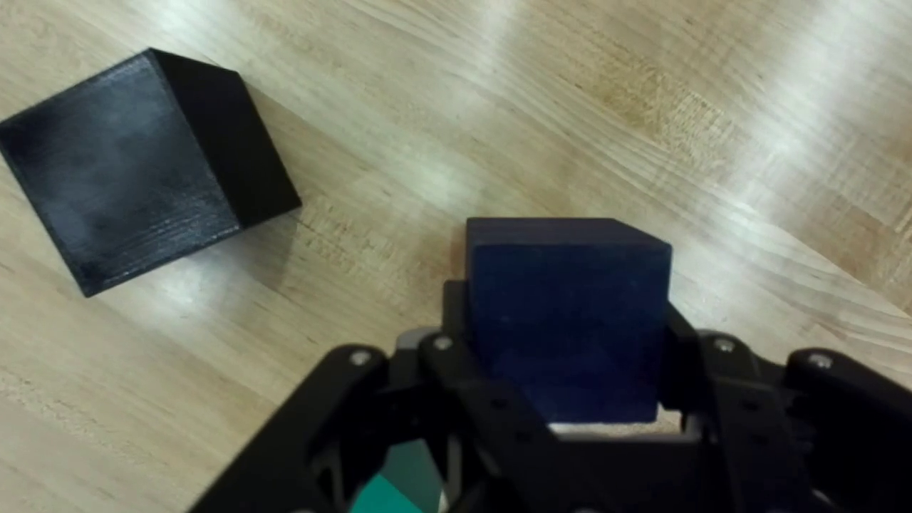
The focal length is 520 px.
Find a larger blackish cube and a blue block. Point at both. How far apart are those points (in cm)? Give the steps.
Larger blackish cube: pixel (120, 170), depth ≈ 18.6 cm
Blue block: pixel (571, 328), depth ≈ 14.0 cm
Offset across the image ≈ 15.8 cm
Depth offset = 18.6 - 14.0 = 4.6 cm
Straight-line distance = √(offset across the image² + depth offset²) = √(15.8² + 4.6²) = 16.5 cm
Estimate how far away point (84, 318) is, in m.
0.276
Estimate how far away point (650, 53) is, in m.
0.234
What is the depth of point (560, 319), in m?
0.139
